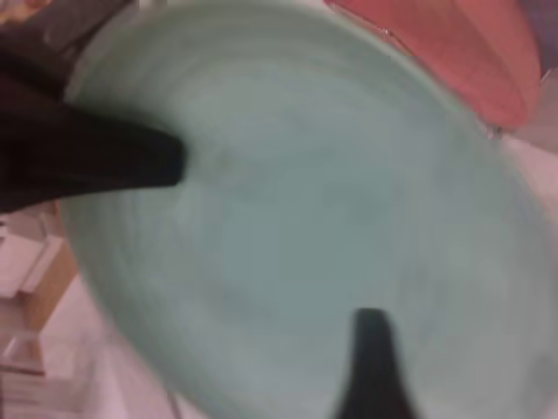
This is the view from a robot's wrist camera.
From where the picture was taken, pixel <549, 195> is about 283 millimeters away.
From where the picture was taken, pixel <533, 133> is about 301 millimeters away.
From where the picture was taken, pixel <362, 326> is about 114 millimeters away.
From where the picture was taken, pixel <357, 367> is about 98 millimeters away.
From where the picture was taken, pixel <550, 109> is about 298 millimeters away.
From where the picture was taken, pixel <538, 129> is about 299 millimeters away.
